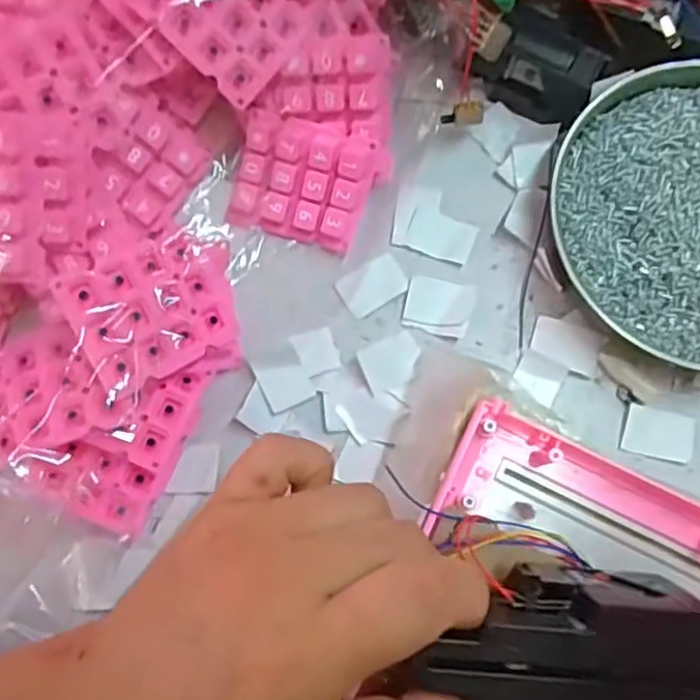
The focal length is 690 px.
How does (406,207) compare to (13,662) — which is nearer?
(13,662)

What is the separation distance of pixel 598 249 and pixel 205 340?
0.17 meters

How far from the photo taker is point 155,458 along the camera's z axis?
0.27 metres

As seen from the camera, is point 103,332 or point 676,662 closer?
point 676,662

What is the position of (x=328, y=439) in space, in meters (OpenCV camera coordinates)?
(-0.009, 0.038, 0.292)

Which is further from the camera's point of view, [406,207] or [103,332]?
[406,207]

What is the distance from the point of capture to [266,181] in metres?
0.30

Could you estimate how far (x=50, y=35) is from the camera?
257mm

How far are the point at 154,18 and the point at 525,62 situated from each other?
0.15 meters

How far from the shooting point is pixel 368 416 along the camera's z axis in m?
0.29

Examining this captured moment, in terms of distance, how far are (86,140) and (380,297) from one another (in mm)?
134

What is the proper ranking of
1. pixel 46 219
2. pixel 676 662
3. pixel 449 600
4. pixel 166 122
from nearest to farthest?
pixel 449 600, pixel 676 662, pixel 46 219, pixel 166 122

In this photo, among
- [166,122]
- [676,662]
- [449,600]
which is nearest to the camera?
[449,600]

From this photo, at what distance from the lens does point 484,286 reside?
1.008 ft

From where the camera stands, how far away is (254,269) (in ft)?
1.00

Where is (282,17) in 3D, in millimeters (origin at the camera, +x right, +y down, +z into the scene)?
(-28, -135, 280)

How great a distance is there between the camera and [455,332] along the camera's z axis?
303 millimetres

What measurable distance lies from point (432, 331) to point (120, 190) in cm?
14.3

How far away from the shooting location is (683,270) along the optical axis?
0.971 feet

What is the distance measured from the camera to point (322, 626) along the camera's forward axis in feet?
0.57

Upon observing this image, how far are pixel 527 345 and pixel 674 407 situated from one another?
68 mm

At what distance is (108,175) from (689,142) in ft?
0.81

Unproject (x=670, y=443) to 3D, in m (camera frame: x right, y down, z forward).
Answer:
(0.137, 0.040, 0.293)
